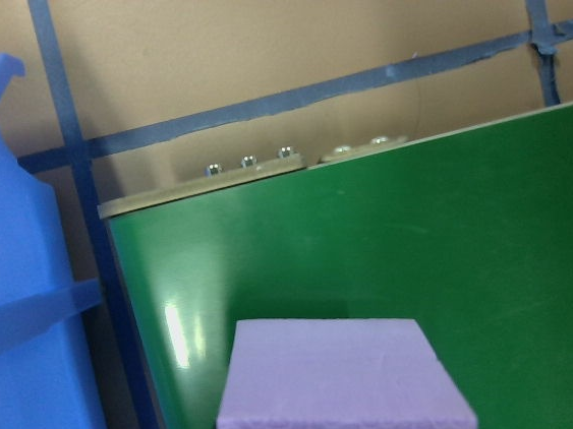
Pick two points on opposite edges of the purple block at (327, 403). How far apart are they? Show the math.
Real span: about 6.2 cm
Edges: (222, 403), (466, 403)
Apparent span = 466 - 222 = 244 px
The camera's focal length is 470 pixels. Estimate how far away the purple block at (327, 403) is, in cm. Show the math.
Distance from the camera = focal length * real span / apparent span = 470 * 6.2 / 244 = 11.9 cm
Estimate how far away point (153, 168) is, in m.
0.244
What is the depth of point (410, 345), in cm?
14.6
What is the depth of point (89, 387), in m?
0.237
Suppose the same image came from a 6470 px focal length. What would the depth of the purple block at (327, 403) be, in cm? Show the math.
Distance from the camera = focal length * real span / apparent span = 6470 * 6.2 / 244 = 164.4 cm
